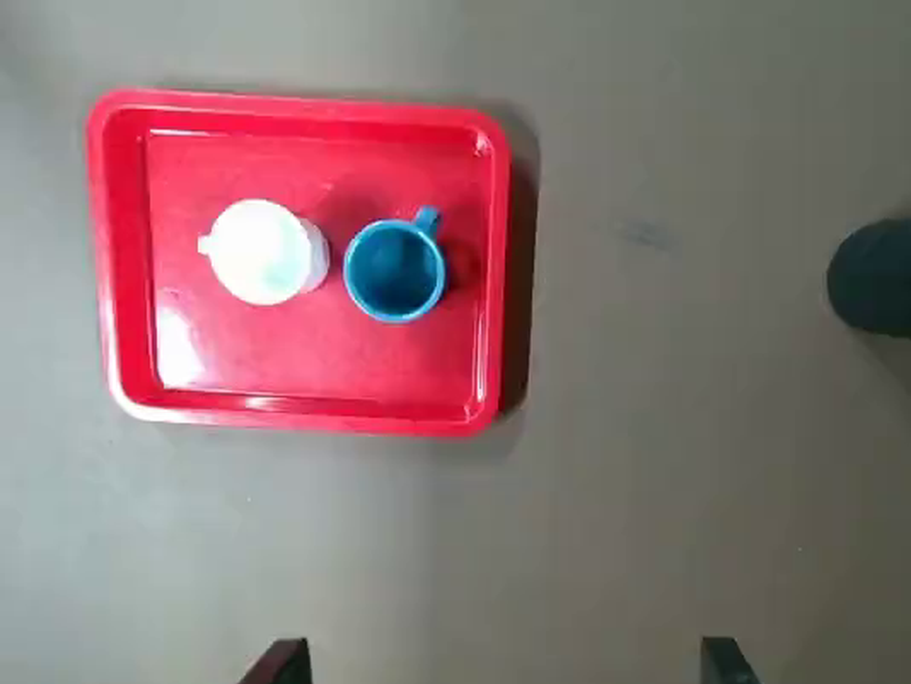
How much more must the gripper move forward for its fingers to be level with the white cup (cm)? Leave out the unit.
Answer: 37.1
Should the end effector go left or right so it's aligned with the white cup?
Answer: left
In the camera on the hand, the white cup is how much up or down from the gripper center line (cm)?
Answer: 13.4 up
